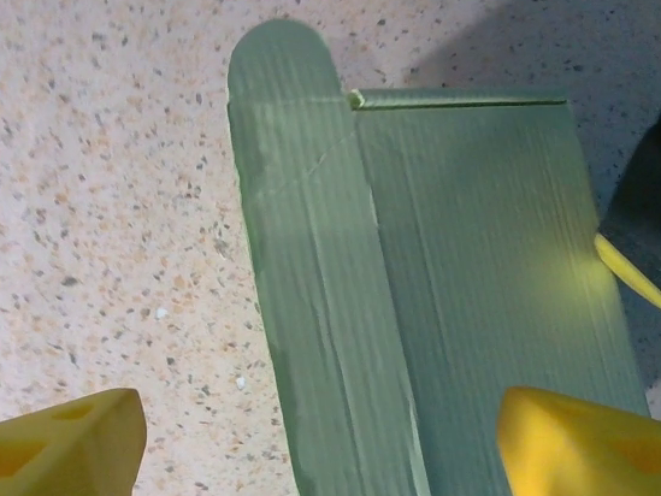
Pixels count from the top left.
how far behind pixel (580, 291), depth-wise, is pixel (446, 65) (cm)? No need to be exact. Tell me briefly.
Taking pixel (580, 291) as the reference, pixel (446, 65) is farther away by 5 cm.
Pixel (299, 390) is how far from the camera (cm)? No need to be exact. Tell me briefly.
The estimated depth of pixel (299, 390) from the camera is 12 cm.
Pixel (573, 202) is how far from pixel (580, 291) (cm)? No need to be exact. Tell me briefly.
Pixel (580, 291) and pixel (573, 202) are 3 cm apart.
